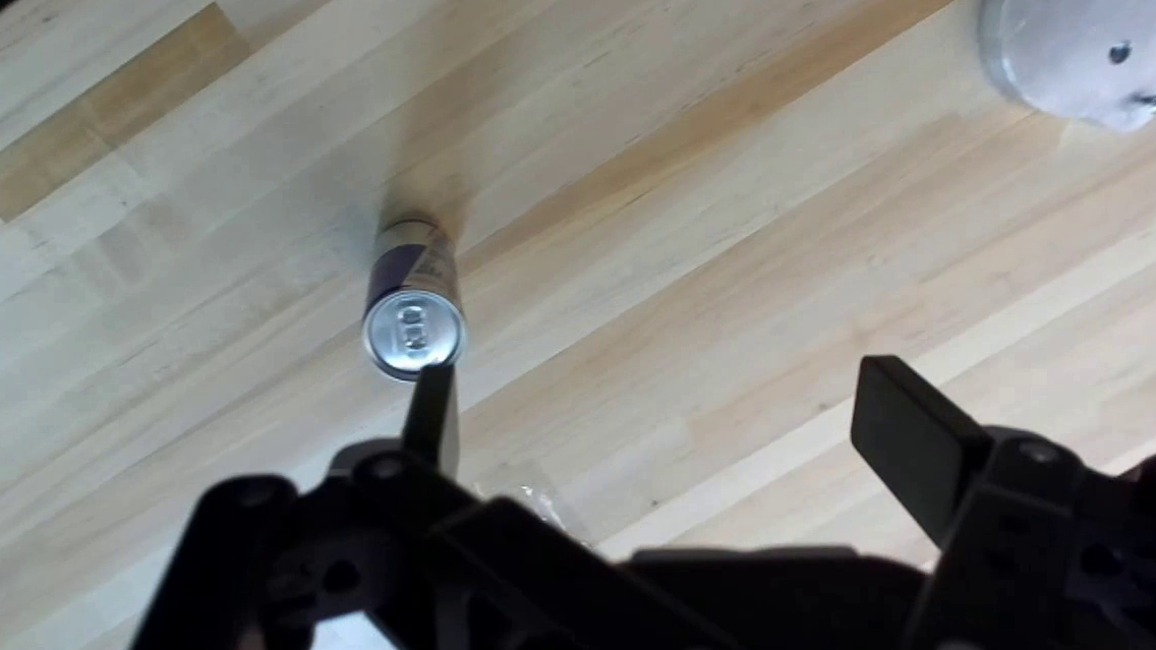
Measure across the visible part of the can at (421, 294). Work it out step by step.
Actual size: about 4.7 cm
Opposite edges: (364, 303), (458, 289)
Size in pixels = sqrt((458 - 364)^2 + (303 - 289)^2) = 95 px
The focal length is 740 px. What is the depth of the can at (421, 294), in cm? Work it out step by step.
Distance from the camera = focal length * actual size / size in pixels = 740 * 4.7 / 95 = 36.6 cm
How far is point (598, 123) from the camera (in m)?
0.478
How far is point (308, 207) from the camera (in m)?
0.474
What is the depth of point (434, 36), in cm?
44.5
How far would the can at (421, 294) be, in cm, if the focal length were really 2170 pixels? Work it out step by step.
Distance from the camera = focal length * actual size / size in pixels = 2170 * 4.7 / 95 = 107.4 cm
